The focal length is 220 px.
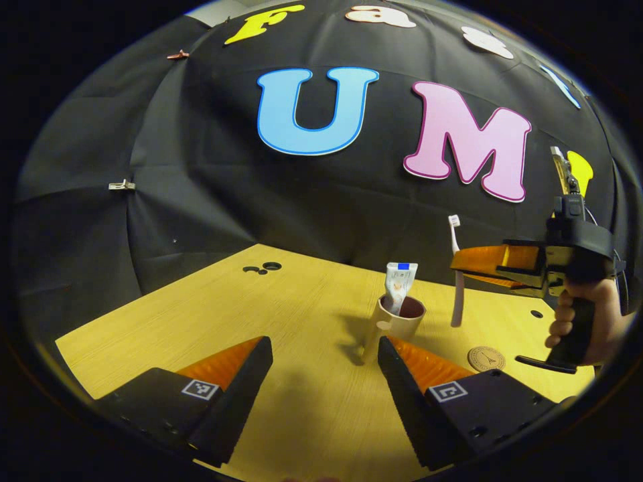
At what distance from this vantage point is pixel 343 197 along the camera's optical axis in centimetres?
52.7

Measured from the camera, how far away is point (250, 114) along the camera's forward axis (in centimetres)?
47.7

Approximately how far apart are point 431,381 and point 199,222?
0.697m

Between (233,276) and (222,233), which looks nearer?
(233,276)

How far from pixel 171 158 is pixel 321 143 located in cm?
48.1

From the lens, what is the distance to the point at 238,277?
17.71 inches

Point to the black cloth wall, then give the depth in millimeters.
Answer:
[201,187], 578 millimeters

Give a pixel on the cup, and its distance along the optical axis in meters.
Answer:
(396, 322), 0.250 meters

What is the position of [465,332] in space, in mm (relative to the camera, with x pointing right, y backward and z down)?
(292, -325, 209)

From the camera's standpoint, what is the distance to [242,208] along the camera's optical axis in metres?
0.608

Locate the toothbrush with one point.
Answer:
(459, 302)

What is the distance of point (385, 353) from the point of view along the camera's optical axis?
0.402ft

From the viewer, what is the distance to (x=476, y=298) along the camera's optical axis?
0.455 m

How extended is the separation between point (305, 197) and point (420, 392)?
1.770 ft

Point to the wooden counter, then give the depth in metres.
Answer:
(181, 322), 0.276 metres

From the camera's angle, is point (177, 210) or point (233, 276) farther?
point (177, 210)

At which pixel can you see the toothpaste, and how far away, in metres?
(398, 284), 0.279 metres

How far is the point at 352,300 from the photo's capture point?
0.423m

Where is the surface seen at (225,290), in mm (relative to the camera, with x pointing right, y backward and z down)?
(-194, -390, 112)

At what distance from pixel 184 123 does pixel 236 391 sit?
78.7 centimetres

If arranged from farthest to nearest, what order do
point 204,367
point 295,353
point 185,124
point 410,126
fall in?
point 185,124, point 410,126, point 295,353, point 204,367

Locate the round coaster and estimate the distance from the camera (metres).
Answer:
(487, 358), 0.243 metres

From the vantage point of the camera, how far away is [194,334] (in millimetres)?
259
